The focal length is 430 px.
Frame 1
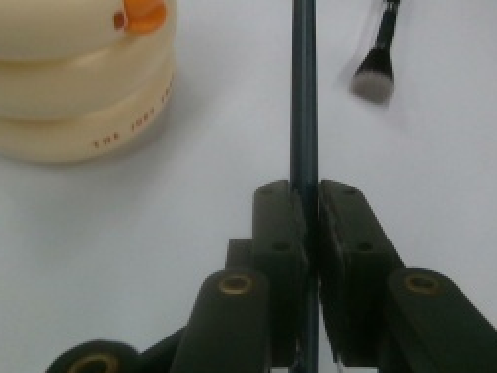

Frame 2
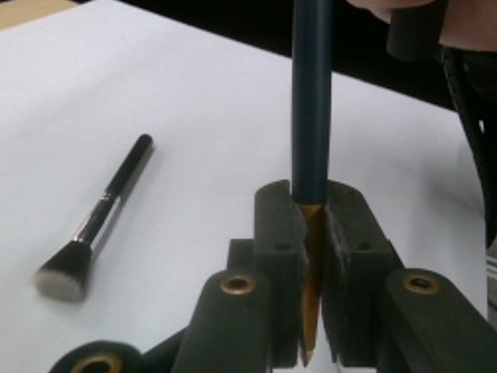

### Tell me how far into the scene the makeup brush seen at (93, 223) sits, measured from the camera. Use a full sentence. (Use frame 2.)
The distance between the lens and the makeup brush seen at (93, 223) is 25.3 centimetres.

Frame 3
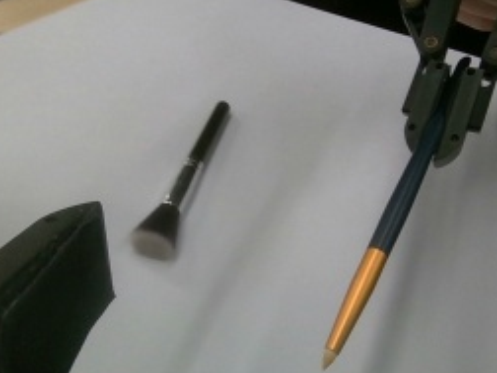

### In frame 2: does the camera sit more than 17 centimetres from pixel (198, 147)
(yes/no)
Yes.

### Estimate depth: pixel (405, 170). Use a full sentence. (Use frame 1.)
Pixel (405, 170) is at a depth of 23.0 centimetres.

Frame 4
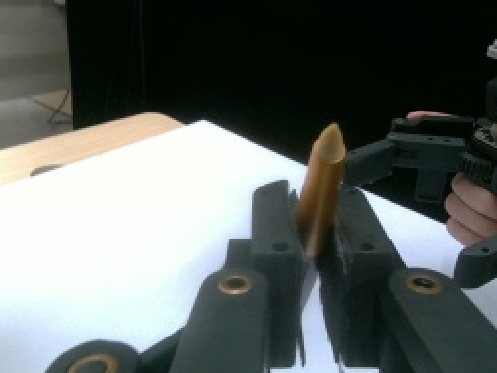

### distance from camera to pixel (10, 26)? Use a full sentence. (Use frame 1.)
The camera sees pixel (10, 26) at a depth of 12.1 centimetres.

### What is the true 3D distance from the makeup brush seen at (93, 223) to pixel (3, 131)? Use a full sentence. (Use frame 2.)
The direct distance between the makeup brush seen at (93, 223) and pixel (3, 131) works out to 13.1 centimetres.

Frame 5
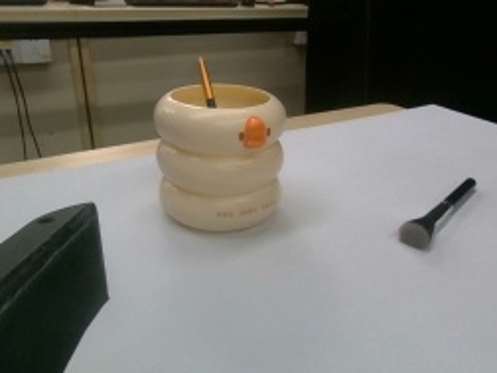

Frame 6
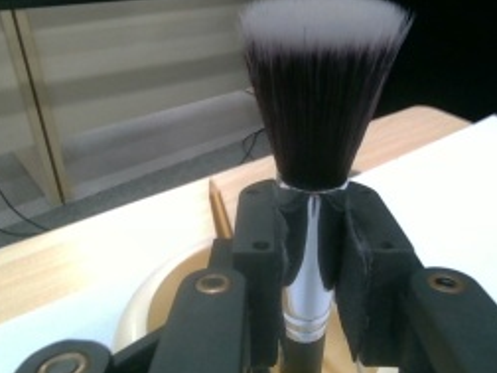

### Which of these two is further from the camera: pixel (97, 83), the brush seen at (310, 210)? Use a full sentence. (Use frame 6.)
Given pixel (97, 83) and the brush seen at (310, 210), the farther one from the lens is pixel (97, 83).

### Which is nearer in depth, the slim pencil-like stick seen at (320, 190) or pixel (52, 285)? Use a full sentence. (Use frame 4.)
Between the slim pencil-like stick seen at (320, 190) and pixel (52, 285), the one that comes first in depth is the slim pencil-like stick seen at (320, 190).

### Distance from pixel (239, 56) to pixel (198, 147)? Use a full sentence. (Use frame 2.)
Between pixel (198, 147) and pixel (239, 56), the distance is 19.1 centimetres.

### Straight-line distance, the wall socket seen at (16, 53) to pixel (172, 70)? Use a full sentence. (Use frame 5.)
The estimated distance from pixel (172, 70) to the wall socket seen at (16, 53) is 53.0 centimetres.

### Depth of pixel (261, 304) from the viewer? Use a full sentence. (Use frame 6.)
The distance between the lens and pixel (261, 304) is 7.8 centimetres.

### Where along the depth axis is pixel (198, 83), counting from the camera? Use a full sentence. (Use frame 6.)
The depth of pixel (198, 83) is 159.9 centimetres.

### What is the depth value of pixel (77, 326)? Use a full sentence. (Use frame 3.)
Seen from the camera, pixel (77, 326) lies at a depth of 7.7 centimetres.

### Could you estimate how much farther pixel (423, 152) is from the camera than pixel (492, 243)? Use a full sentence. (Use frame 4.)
Behind pixel (492, 243), at a greater camera distance, sits pixel (423, 152), by 7.9 centimetres.

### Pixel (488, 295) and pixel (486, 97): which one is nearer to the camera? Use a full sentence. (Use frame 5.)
Checking pixel (488, 295) against pixel (486, 97), the one with less depth is pixel (488, 295).

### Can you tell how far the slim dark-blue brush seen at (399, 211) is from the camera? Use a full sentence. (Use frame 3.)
The distance from the camera to the slim dark-blue brush seen at (399, 211) comes out to 15.0 centimetres.

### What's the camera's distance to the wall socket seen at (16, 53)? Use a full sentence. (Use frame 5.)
The distance between the lens and the wall socket seen at (16, 53) is 128.7 centimetres.

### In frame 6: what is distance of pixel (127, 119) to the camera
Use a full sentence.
From where the picture was taken, pixel (127, 119) is about 147.7 centimetres away.

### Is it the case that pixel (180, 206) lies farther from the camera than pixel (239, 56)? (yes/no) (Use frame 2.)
No.

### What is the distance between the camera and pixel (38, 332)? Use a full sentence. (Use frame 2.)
The depth of pixel (38, 332) is 20.9 centimetres.

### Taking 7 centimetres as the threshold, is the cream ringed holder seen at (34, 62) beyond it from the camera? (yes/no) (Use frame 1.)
Yes.

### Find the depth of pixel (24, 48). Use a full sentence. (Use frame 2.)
Looking through the camera, pixel (24, 48) is about 42.5 centimetres away.

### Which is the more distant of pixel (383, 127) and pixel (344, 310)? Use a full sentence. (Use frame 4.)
Of pixel (383, 127) and pixel (344, 310), the one farther from the camera is pixel (383, 127).

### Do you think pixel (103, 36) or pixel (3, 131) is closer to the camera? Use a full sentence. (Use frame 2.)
Between pixel (3, 131) and pixel (103, 36), the nearer to the camera turns out to be pixel (3, 131).

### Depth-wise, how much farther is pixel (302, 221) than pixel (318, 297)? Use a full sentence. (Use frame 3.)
The depth gap between pixel (318, 297) and the farther pixel (302, 221) is 3.8 centimetres.

